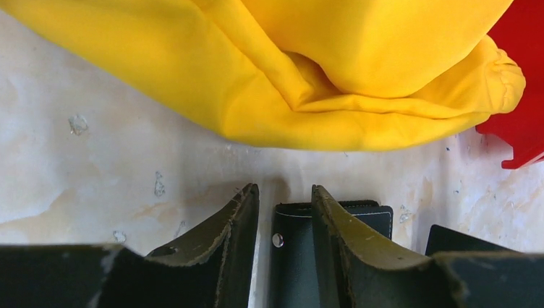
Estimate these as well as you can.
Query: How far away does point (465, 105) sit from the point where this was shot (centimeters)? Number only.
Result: 14.4
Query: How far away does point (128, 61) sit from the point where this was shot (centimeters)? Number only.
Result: 9.0
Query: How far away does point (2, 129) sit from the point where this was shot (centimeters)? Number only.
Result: 11.1
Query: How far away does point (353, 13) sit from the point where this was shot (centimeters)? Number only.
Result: 10.2
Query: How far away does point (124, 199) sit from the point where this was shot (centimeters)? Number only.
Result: 12.9
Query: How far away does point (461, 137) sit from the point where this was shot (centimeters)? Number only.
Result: 22.7
